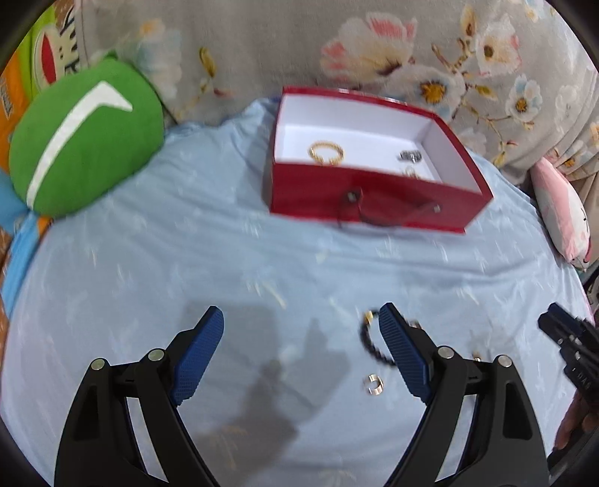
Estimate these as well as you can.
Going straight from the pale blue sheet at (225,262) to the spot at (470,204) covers 34.7 cm.
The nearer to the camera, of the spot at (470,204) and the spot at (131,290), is the spot at (131,290).
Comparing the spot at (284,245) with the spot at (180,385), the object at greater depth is the spot at (284,245).
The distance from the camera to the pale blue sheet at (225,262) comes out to 25.1 cm.
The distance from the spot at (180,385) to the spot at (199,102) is 50.9 cm.
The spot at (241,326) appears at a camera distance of 20.9 cm.
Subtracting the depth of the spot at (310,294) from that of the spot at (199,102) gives 15.2 cm.
